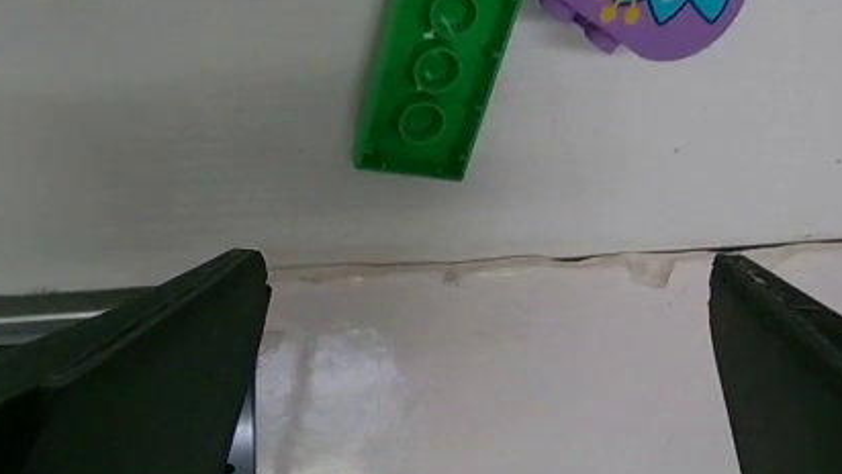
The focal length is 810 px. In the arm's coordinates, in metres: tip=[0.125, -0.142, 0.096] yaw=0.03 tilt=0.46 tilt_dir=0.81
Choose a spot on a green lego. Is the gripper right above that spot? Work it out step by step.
Green lego: at (452, 3)
Going straight down, the gripper lands at: (392, 86)
Error right in the picture: about 0.018 m
Error up in the picture: about 0.021 m
Picture right, in the arm's axes = (cos(yaw), sin(yaw)) = (cos(0.03), sin(0.03)) = (1.000, 0.030)
Picture up, in the arm's axes = (-sin(yaw), cos(yaw)) = (-0.030, 1.000)
Move = error right * picture right + error up * picture up = 0.018 * (1.000, 0.030) + 0.021 * (-0.030, 1.000) = (0.017, 0.022) m
New position = tip + move = (0.125, -0.142) + (0.017, 0.022) = (0.142, -0.120) m
Distance to move = sqrt(0.017^2 + 0.022^2) = 0.028 m
Lined up (within 0.02 m)? 0.028 >= 0.02, so no
